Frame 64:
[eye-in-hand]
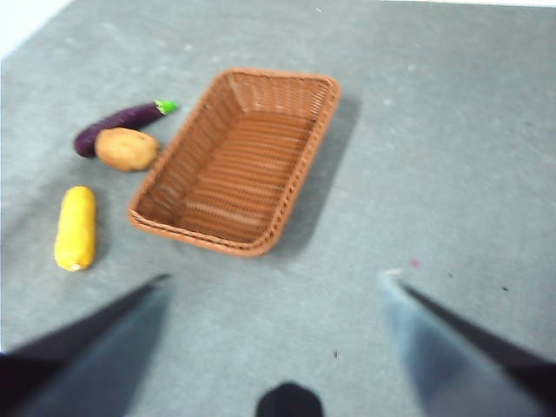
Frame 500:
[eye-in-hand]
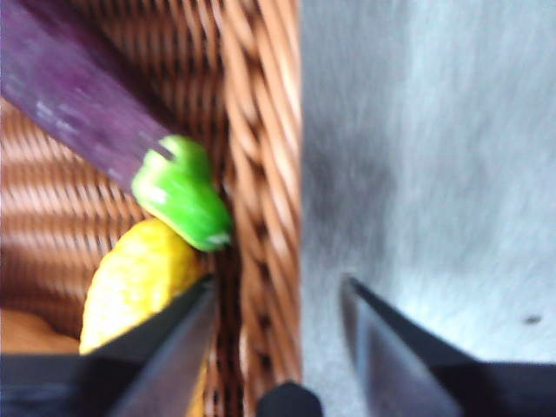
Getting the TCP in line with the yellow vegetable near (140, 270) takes 45 millimeters left and 9 millimeters up.
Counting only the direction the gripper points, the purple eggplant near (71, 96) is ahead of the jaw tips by 6 millimeters.
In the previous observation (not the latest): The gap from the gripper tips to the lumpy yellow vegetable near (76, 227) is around 449 millimeters.
